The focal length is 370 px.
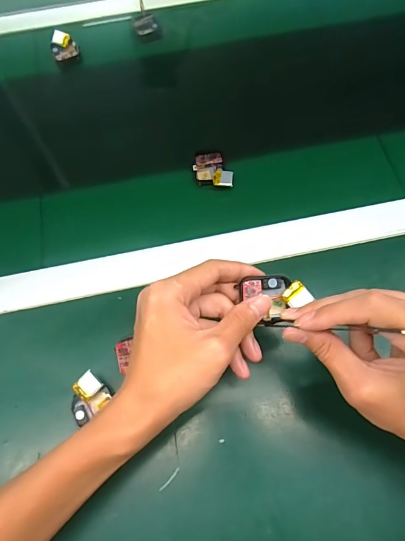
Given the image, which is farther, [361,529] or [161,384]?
[361,529]

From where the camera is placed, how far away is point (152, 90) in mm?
1181

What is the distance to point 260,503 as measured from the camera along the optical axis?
304mm

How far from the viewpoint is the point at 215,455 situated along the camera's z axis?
319 mm

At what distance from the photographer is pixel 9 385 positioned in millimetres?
349

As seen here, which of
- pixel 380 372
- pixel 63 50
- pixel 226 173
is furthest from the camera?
pixel 63 50

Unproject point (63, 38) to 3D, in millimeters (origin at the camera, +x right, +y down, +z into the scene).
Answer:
(-194, -322, 520)

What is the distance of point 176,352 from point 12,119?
63.6 centimetres

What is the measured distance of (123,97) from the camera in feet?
3.79

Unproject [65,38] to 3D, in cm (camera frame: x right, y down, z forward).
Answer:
(-19.1, -32.3, 52.0)

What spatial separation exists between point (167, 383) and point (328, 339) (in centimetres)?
11.3

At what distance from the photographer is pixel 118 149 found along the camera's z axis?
125.2cm

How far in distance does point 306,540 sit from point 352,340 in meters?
0.16

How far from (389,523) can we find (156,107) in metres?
1.22

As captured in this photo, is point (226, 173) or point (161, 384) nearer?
point (161, 384)

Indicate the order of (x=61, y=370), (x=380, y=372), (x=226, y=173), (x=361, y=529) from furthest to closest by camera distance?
(x=226, y=173) → (x=61, y=370) → (x=361, y=529) → (x=380, y=372)

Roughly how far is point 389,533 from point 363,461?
0.05m

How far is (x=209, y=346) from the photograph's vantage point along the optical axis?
245 millimetres

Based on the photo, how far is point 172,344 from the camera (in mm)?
248

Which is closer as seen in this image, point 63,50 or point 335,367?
point 335,367

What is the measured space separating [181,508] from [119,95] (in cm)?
113.9

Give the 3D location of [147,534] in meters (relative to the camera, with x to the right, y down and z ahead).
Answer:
(-0.044, 0.209, 0.297)

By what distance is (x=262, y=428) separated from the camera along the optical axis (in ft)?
1.08
